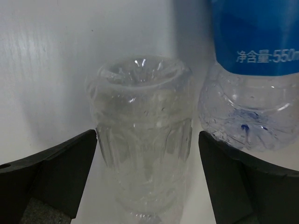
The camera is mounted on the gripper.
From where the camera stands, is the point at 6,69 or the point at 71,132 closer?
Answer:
The point at 6,69
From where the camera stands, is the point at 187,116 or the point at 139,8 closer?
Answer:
The point at 139,8
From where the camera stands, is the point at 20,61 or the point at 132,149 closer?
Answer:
The point at 20,61
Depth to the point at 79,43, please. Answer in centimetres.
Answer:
12.3 centimeters
